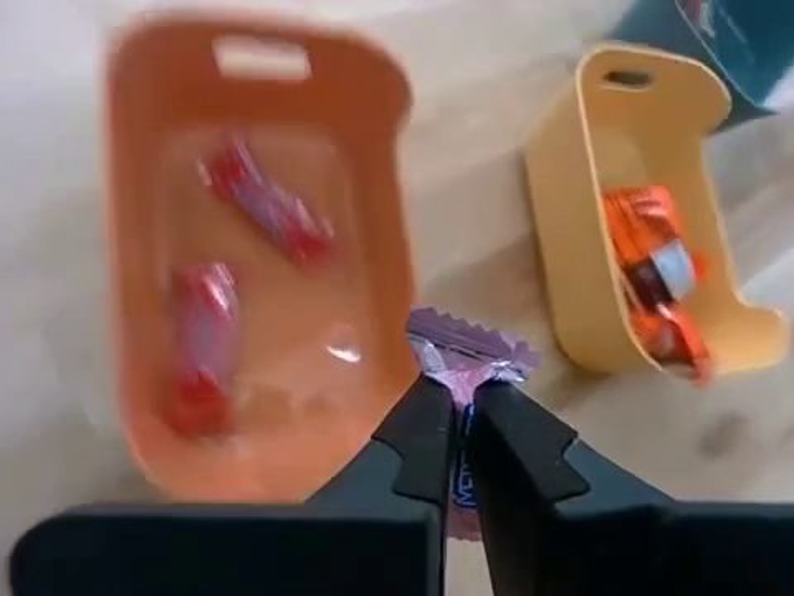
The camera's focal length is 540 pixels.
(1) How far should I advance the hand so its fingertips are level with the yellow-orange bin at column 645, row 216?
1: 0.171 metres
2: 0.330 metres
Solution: 1
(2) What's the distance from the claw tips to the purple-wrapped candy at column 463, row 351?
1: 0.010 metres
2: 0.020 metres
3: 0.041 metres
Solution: 1
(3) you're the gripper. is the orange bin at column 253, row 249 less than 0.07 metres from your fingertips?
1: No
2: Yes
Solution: 1
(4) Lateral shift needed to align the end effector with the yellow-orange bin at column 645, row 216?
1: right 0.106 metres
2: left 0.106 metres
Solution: 1
